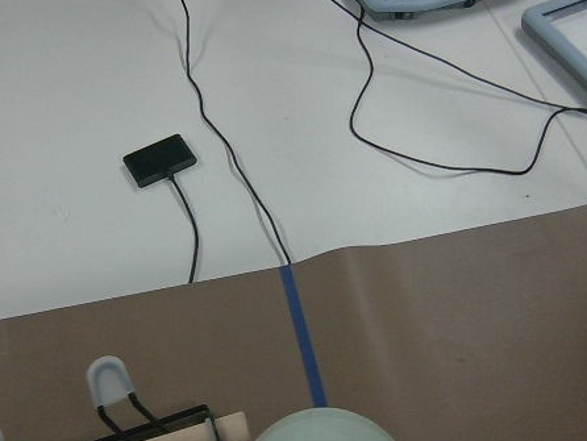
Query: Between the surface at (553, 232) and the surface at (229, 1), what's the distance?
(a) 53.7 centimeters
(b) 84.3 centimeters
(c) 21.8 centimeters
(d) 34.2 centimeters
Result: (a)
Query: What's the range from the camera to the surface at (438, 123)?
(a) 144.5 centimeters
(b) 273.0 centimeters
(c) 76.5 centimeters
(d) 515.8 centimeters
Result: (c)
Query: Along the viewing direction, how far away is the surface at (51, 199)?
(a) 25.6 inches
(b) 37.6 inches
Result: (a)
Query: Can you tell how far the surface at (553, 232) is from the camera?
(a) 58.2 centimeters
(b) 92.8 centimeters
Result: (a)
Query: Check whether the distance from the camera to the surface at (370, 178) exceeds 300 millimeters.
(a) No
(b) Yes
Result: (b)
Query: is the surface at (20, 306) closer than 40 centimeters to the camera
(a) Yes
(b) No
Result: (b)
